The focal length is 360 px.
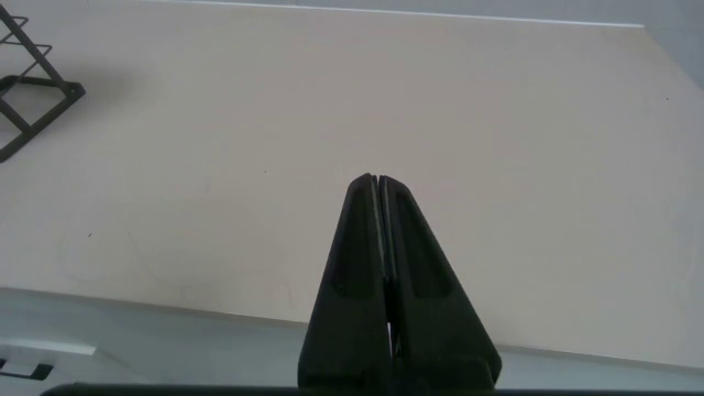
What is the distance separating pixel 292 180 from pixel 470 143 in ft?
0.683

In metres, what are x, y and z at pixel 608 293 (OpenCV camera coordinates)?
(0.216, 0.080, 0.296)

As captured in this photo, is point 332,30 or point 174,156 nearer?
point 174,156

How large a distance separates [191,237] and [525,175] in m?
0.344

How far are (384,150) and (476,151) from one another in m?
0.105

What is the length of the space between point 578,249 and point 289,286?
260 mm

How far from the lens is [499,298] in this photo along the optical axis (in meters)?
0.295

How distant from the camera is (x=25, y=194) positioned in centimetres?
37.0

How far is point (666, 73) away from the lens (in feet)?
1.642

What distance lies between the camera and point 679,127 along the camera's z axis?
1.399 feet

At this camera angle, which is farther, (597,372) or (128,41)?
(128,41)

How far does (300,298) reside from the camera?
0.980 ft

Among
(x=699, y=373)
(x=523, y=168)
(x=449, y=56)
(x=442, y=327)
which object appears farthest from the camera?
(x=449, y=56)

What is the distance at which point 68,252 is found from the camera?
32.6cm

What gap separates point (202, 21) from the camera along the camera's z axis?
630 mm

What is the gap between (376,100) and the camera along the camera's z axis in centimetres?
47.4

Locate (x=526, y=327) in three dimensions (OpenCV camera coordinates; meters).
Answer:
(0.138, 0.102, 0.279)
